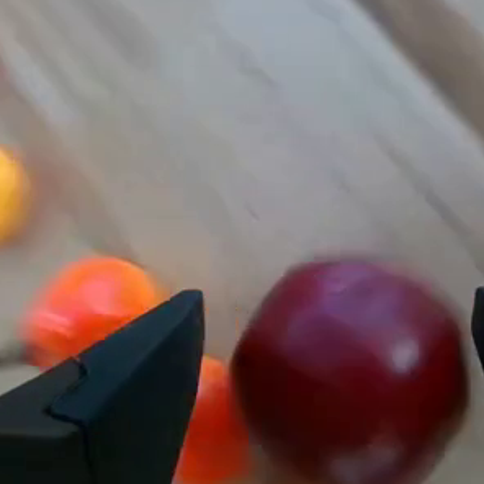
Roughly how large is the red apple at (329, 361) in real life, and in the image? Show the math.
Real size ≈ 4.6 cm
Edges: (255, 315), (449, 436)
Size in the image = sqrt((449 - 255)^2 + (436 - 315)^2) = 229 px
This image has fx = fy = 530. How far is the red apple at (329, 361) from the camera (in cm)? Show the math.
Distance from the camera = focal length * real size / size in the image = 530 * 4.6 / 229 = 10.6 cm
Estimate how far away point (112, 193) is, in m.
0.149
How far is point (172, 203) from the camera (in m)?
0.145
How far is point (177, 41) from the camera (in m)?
0.146
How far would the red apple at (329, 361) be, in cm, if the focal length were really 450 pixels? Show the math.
Distance from the camera = focal length * real size / size in the image = 450 * 4.6 / 229 = 9.0 cm
